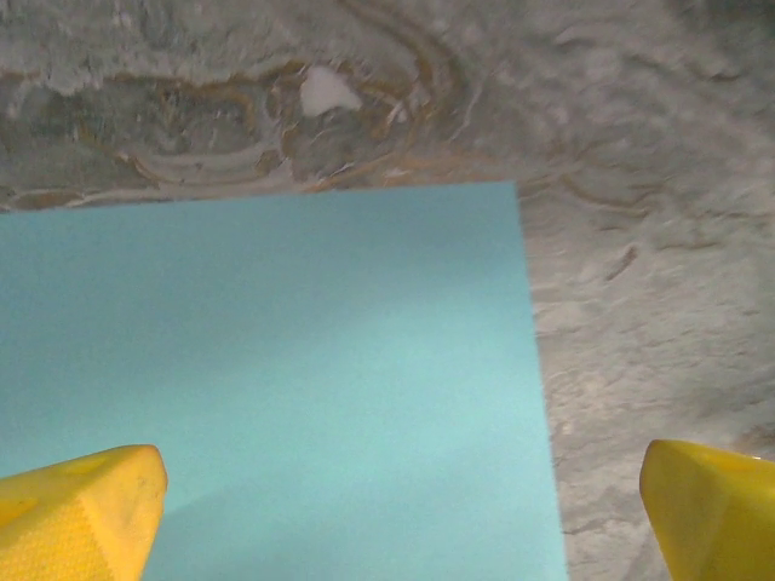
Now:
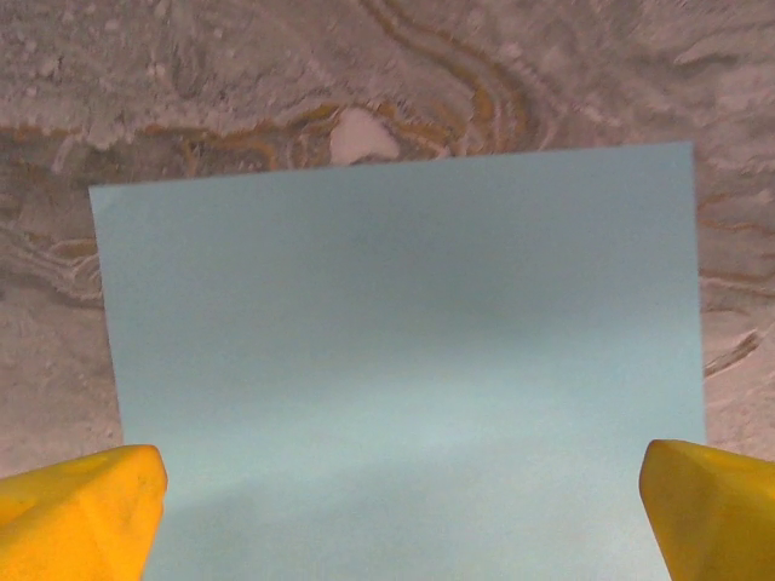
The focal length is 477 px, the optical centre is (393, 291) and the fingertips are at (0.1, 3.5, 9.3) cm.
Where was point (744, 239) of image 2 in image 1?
[616, 174]
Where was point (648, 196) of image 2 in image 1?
[551, 143]
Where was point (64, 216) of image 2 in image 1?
[25, 164]
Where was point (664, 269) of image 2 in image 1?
[569, 199]
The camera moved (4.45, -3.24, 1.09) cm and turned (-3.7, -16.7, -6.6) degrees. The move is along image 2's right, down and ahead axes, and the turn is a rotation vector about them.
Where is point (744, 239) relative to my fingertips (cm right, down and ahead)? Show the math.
Match in image 1: (616, 174)
Lens distortion: small
Corrected for the turn = (616, 174) rotated by (3.7, 16.7, 6.6) degrees = (844, 153)
Disparity in x = 844 - 744 = 100 px
Pixels from centre = 844 - 393 = 451 px
Depth = (focal length * move right - pixels from centre * move ahead) / disparity = (477 * 4.45 - 451 * 1.09) / 100 = (2122.65 - 491.59) / 100 = 1631.06 / 100 = 16.3 cm
Right of the camera: about 12.2 cm
Down from the camera: about -1.8 cm
Offset = (right, down, depth) - fingertips = (12.2, -1.8, 16.3) - (0.1, 3.5, 9.3) = (12.1, -5.3, 7.0) cm
Would closing now pinch that exact spot? no
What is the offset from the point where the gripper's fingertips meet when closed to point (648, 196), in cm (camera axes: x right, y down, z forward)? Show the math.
Match in image 1: (551, 143)
Lens distortion: small
Corrected for the turn = (551, 143) rotated by (3.7, 16.7, 6.6) degrees = (756, 112)
Disparity in x = 756 - 648 = 108 px
Pixels from centre = 756 - 393 = 363 px
Depth = (focal length * move right - pixels from centre * move ahead) / disparity = (477 * 4.45 - 363 * 1.09) / 108 = (2122.65 - 395.67) / 108 = 1726.98 / 108 = 16.0 cm
Right of the camera = (x - centre x) * depth / focal length = (648 - 393) * 16.0 / 477 = 8.6 cm
Down from the camera = (y - centre y) * depth / focal length = (196 - 291) * 16.0 / 477 = -3.2 cm
Offset = (right, down, depth) - fingertips = (8.6, -3.2, 16.0) - (0.1, 3.5, 9.3) = (8.5, -6.7, 6.7) cm
Would closing now pinch that exact spot? no
